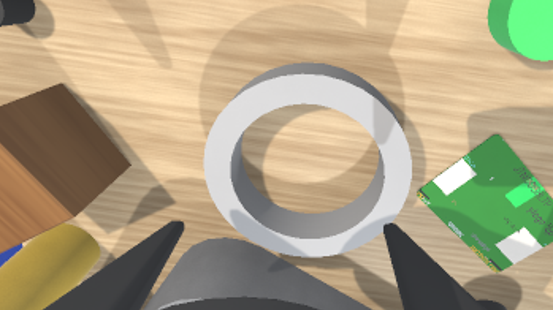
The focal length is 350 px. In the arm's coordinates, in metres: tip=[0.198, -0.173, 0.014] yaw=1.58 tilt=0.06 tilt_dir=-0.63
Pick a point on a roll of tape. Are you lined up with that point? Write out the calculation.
Roll of tape: at (298, 225)
Spot straight below the gripper: (295, 167)
Error right in the picture ~ 0.003 m
Error up in the picture ~ -0.030 m
Picture right, in the arm's axes = (cos(yaw), sin(yaw)) = (cos(1.58), sin(1.58)) = (-0.009, 1.000)
Picture up, in the arm's axes = (-sin(yaw), cos(yaw)) = (-1.000, -0.009)
Move = error right * picture right + error up * picture up = 0.003 * (-0.009, 1.000) + (-0.030) * (-1.000, -0.009) = (0.030, 0.003) m
Target = tip + move = (0.198, -0.173) + (0.030, 0.003) = (0.228, -0.170) m
Distance to move = sqrt(0.030**2 + 0.003**2) = 0.030 m
Lined up (within 0.02 m)? 0.030 >= 0.02, so no
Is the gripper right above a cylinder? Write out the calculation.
Cylinder: at (550, 7)
Spot straight below the gripper: (295, 167)
Error right in the picture ~ 0.103 m
Error up in the picture ~ 0.085 m
Picture right, in the arm's axes = (cos(yaw), sin(yaw)) = (cos(1.58), sin(1.58)) = (-0.009, 1.000)
Picture up, in the arm's axes = (-sin(yaw), cos(yaw)) = (-1.000, -0.009)
Move = error right * picture right + error up * picture up = 0.103 * (-0.009, 1.000) + 0.085 * (-1.000, -0.009) = (-0.086, 0.102) m
Target = tip + move = (0.198, -0.173) + (-0.086, 0.102) = (0.112, -0.071) m
Distance to move = sqrt((-0.086)**2 + 0.102**2) = 0.133 m
Lined up (within 0.02 m)? 0.133 >= 0.02, so no
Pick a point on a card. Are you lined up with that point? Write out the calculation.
Card: at (496, 204)
Spot straight below the gripper: (295, 167)
Error right in the picture ~ 0.117 m
Error up in the picture ~ -0.020 m
Picture right, in the arm's axes = (cos(yaw), sin(yaw)) = (cos(1.58), sin(1.58)) = (-0.009, 1.000)
Picture up, in the arm's axes = (-sin(yaw), cos(yaw)) = (-1.000, -0.009)
Move = error right * picture right + error up * picture up = 0.117 * (-0.009, 1.000) + (-0.020) * (-1.000, -0.009) = (0.019, 0.117) m
Target = tip + move = (0.198, -0.173) + (0.019, 0.117) = (0.217, -0.056) m
Distance to move = sqrt(0.019**2 + 0.117**2) = 0.119 m
Lined up (within 0.02 m)? 0.119 >= 0.02, so no
